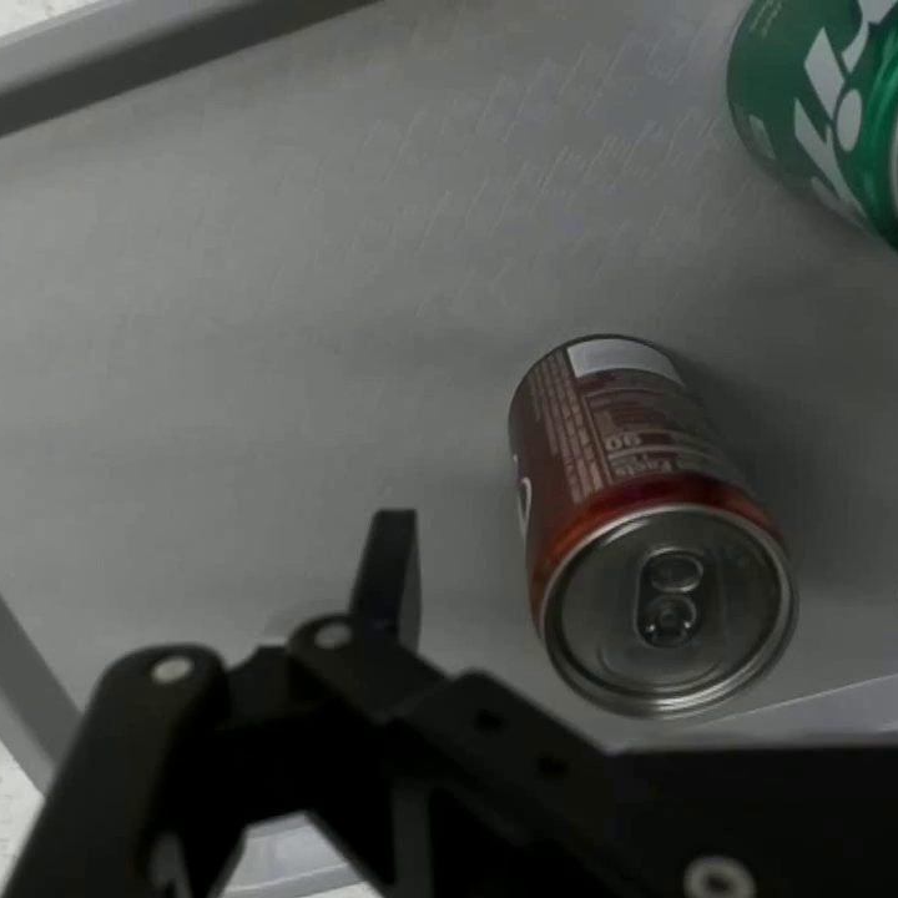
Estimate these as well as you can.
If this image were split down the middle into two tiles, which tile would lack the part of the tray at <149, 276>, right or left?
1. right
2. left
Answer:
1. right
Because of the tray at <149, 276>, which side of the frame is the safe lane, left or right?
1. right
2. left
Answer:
1. right
